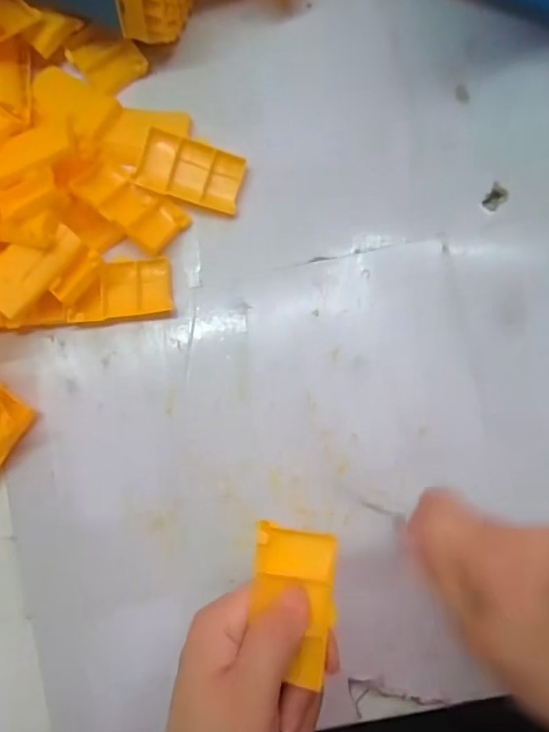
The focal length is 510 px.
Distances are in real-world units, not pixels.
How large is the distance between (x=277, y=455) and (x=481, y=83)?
9.93 inches

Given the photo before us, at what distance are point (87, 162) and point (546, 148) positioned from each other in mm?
271

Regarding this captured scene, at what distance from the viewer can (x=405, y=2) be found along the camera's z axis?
1.102 ft

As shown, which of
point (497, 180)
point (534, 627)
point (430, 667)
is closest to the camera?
point (534, 627)

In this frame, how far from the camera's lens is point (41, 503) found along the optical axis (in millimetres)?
305

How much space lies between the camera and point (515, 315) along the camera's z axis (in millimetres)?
304

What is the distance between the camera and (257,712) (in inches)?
7.16

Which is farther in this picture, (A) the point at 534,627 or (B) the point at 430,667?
(B) the point at 430,667

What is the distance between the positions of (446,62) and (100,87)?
8.41 inches

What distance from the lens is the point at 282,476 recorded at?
0.302 m

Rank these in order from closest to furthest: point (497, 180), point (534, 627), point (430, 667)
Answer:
point (534, 627) < point (430, 667) < point (497, 180)

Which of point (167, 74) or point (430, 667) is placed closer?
point (430, 667)

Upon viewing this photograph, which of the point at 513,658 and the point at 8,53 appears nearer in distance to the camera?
the point at 513,658

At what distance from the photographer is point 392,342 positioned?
0.309 m

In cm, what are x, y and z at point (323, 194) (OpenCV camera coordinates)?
(3.0, -10.5, 32.6)

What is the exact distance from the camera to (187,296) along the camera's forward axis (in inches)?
12.48

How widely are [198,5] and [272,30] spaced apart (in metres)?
0.049

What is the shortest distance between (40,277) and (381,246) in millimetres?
202

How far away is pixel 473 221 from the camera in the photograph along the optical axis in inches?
12.26

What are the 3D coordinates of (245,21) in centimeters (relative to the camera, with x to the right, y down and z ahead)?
(-1.9, -21.9, 34.5)

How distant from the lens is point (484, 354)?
11.91 inches

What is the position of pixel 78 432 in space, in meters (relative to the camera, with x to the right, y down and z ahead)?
(-0.124, 0.042, 0.312)

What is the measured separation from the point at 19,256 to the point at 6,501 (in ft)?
0.494
